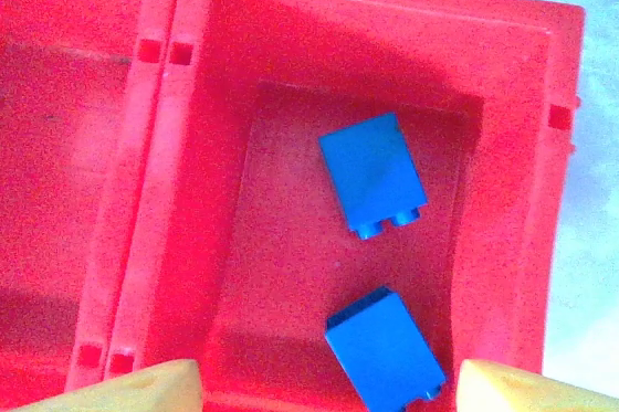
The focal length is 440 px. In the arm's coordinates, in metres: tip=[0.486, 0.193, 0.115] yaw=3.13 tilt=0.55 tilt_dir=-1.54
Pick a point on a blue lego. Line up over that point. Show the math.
Blue lego: at (369, 164)
Going straight down, the gripper lands at: (333, 331)
Offset right in the picture: about 0.014 m
Offset up in the picture: about 0.064 m
Picture right, in the arm's axes = (cos(yaw), sin(yaw)) = (cos(3.13), sin(3.13)) = (-1.000, 0.012)
Picture up, in the arm's axes = (-sin(yaw), cos(yaw)) = (-0.012, -1.000)
Move = offset right * picture right + offset up * picture up = 0.014 * (-1.000, 0.012) + 0.064 * (-0.012, -1.000) = (-0.015, -0.064) m
Target = tip + move = (0.486, 0.193) + (-0.015, -0.064) = (0.471, 0.129) m
Length of the move = sqrt((-0.015)^2 + (-0.064)^2) = 0.066 m
Already lined up (within 0.02 m)? 0.066 >= 0.02, so no
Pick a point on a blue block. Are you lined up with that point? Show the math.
Blue block: at (385, 356)
Going straight down, the gripper lands at: (333, 331)
Offset right in the picture: about 0.019 m
Offset up in the picture: about -0.009 m
Picture right, in the arm's axes = (cos(yaw), sin(yaw)) = (cos(3.13), sin(3.13)) = (-1.000, 0.012)
Picture up, in the arm's axes = (-sin(yaw), cos(yaw)) = (-0.012, -1.000)
Move = offset right * picture right + offset up * picture up = 0.019 * (-1.000, 0.012) + (-0.009) * (-0.012, -1.000) = (-0.019, 0.009) m
Target = tip + move = (0.486, 0.193) + (-0.019, 0.009) = (0.467, 0.202) m
Length of the move = sqrt((-0.019)^2 + 0.009^2) = 0.021 m
Lined up (within 0.02 m)? 0.021 >= 0.02, so no
